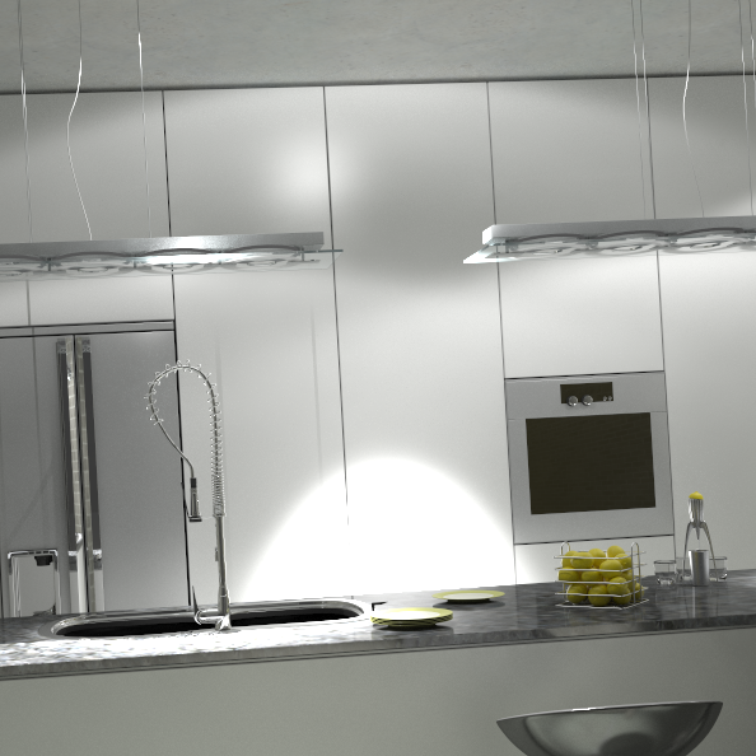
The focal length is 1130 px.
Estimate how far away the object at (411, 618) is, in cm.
297.9
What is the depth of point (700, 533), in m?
3.42
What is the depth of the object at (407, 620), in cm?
297.9
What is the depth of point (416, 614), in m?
2.97
